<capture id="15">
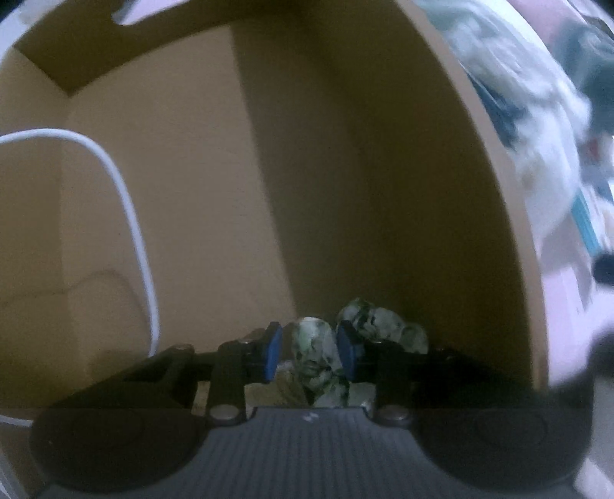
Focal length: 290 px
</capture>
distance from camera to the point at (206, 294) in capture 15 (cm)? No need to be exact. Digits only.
15
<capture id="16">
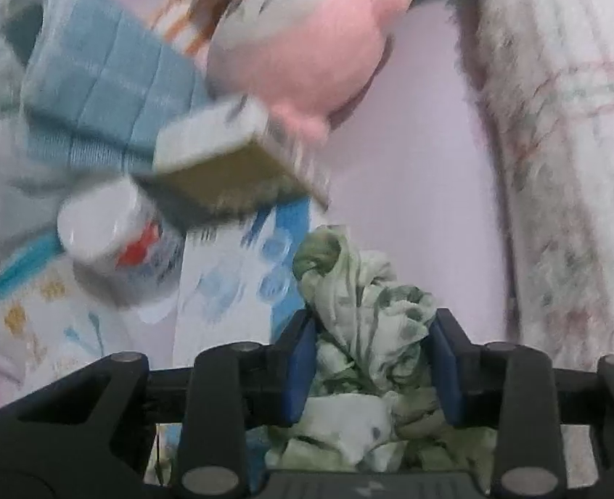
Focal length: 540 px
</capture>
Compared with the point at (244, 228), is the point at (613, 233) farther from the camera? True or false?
False.
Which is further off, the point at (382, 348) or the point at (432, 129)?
point at (432, 129)
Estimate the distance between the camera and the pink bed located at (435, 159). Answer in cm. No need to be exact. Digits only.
24
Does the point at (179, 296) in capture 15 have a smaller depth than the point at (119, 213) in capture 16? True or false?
True.
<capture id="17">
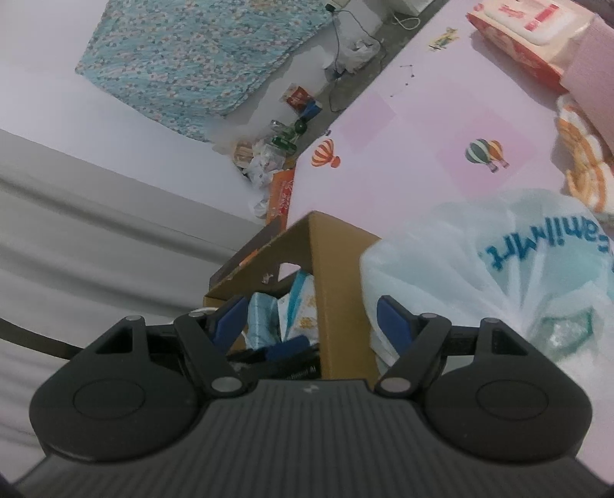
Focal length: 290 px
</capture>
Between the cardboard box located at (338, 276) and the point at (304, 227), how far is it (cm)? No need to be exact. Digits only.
8
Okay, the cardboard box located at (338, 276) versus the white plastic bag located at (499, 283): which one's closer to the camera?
white plastic bag
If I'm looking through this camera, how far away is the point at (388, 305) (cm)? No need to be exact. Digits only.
11
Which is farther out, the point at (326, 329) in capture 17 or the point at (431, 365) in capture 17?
point at (326, 329) in capture 17
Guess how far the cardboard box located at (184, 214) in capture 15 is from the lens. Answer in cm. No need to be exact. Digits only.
16
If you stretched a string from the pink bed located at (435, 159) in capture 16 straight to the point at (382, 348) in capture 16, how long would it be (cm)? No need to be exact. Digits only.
14
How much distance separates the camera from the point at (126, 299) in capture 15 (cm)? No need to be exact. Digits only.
15
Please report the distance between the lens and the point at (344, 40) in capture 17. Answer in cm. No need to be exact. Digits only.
130
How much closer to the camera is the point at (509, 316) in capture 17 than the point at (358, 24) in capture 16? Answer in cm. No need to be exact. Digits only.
11
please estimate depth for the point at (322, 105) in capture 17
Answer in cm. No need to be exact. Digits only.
155
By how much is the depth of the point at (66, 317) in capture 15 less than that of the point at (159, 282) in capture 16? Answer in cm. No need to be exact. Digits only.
12
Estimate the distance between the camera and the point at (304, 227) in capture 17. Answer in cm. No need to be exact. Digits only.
29
